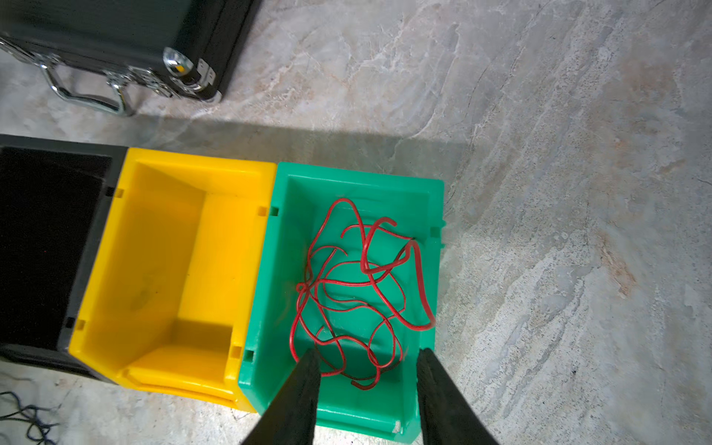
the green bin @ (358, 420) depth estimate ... 18.3cm
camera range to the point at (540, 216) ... 23.9cm
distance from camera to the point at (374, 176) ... 17.5cm
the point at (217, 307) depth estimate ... 24.1cm
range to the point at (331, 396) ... 19.3cm
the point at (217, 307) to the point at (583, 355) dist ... 33.3cm
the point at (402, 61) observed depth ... 27.8cm
